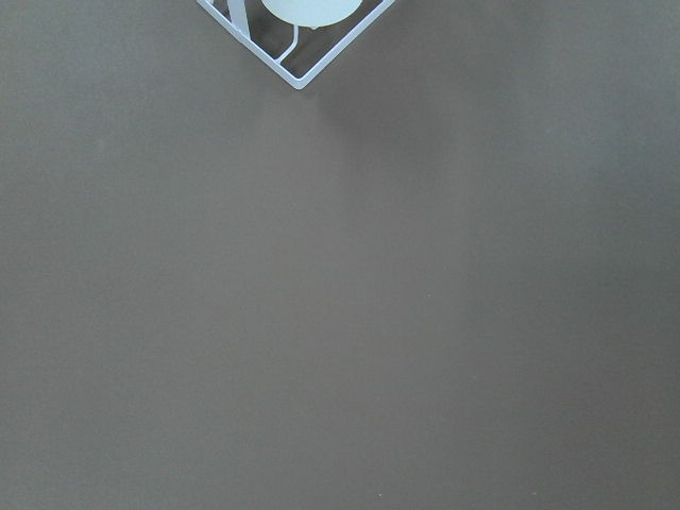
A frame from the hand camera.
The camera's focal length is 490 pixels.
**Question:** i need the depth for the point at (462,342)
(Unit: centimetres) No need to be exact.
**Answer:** 38 centimetres

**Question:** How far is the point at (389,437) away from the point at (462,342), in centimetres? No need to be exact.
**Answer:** 9 centimetres

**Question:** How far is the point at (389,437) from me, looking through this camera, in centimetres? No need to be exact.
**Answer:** 36 centimetres

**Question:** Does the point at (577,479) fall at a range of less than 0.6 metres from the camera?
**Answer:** yes

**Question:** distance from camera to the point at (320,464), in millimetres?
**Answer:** 351 millimetres

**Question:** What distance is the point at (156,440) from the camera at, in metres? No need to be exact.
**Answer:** 0.34 metres

